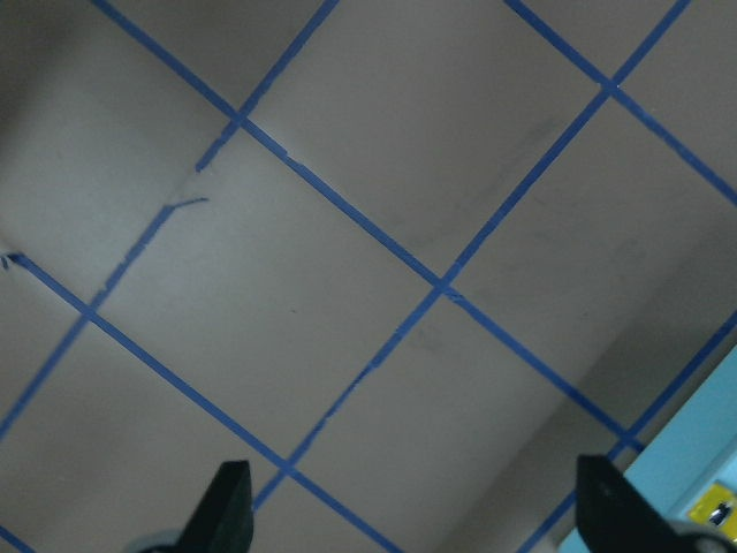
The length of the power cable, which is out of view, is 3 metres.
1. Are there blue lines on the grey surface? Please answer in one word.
Yes
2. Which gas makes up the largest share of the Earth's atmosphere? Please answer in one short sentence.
Nitrogen makes up the largest share of the Earth's atmosphere.
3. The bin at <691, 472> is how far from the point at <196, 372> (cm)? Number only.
45.6
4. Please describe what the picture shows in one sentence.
The picture shows a grey surface marked with a grid of blue lines, with two dark gripper fingers at the bottom edge and part of a light blue object containing something yellow at the lower right.
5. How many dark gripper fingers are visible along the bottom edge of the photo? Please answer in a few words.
Two gripper fingers
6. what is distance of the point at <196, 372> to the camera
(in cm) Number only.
52.8
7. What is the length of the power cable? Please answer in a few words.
3 metres
